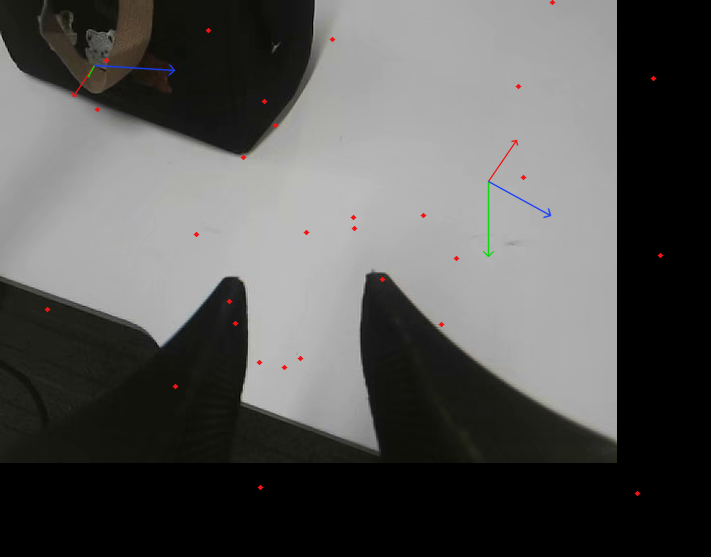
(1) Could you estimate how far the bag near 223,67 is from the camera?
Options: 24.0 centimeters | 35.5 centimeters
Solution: 35.5 centimeters
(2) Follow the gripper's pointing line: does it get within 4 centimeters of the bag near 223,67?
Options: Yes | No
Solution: No
